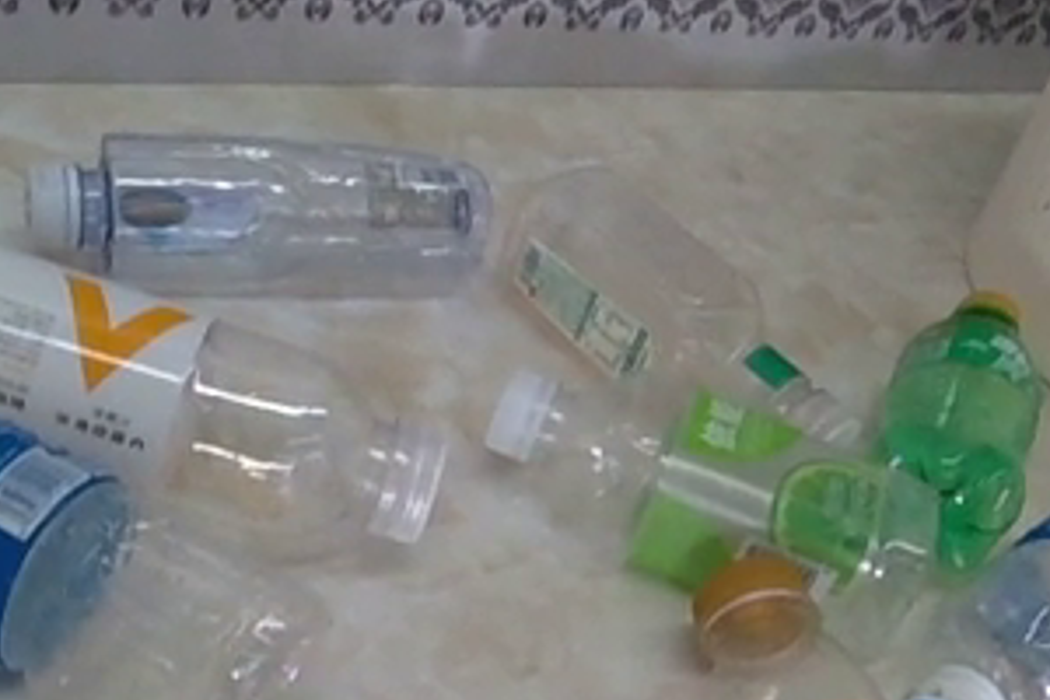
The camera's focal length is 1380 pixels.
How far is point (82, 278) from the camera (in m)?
0.44
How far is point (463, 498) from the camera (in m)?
0.51
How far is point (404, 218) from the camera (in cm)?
55.8
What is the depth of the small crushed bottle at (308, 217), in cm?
54.6
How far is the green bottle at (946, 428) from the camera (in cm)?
53.4
